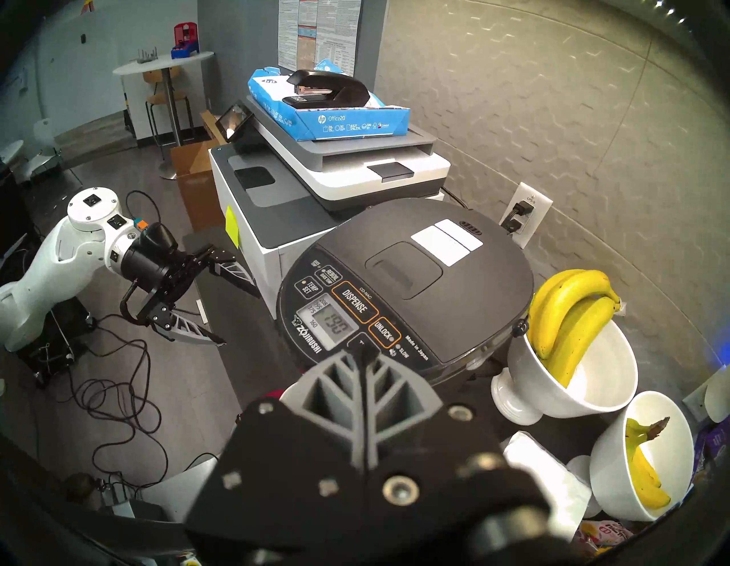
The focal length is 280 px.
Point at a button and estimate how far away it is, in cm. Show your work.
Position in the image: (351, 297)
Edge pixels: (337, 284), (372, 319)
Size in pixels = sqrt((372 - 337)**2 + (319 - 284)**2) = 49 px
Real size ~ 4.3 cm
Distance = focal length * real size / size in pixels = 280 * 4.3 / 49 = 24.6 cm
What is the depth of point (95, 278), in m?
1.64
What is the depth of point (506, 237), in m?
0.33
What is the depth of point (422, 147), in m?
0.55
